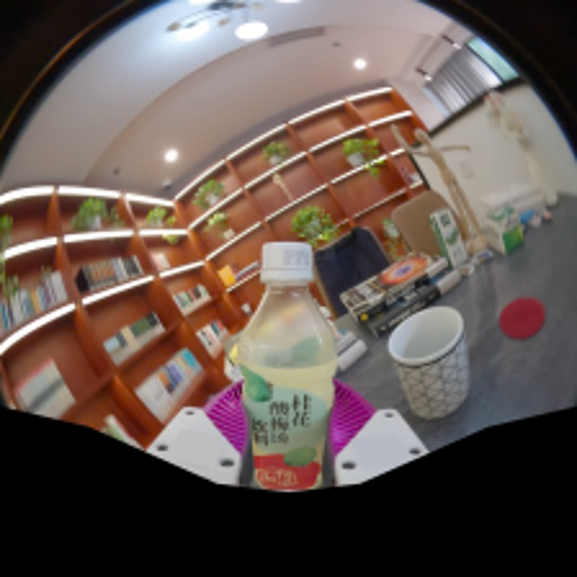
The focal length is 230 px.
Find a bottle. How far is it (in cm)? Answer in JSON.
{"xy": [284, 374], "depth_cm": 9.5}
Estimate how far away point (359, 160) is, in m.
2.025
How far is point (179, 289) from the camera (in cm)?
213.3
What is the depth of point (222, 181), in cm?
236.1
